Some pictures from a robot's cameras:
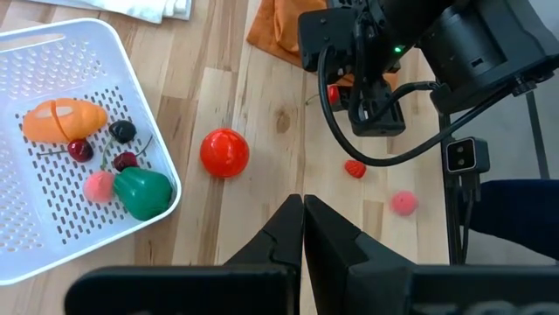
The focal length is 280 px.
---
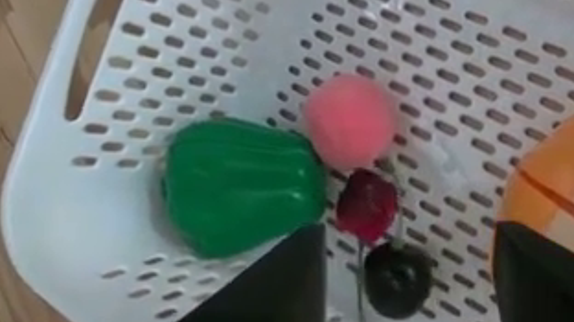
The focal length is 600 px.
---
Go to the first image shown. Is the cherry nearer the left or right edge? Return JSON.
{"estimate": "left"}

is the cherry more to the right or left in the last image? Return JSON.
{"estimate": "right"}

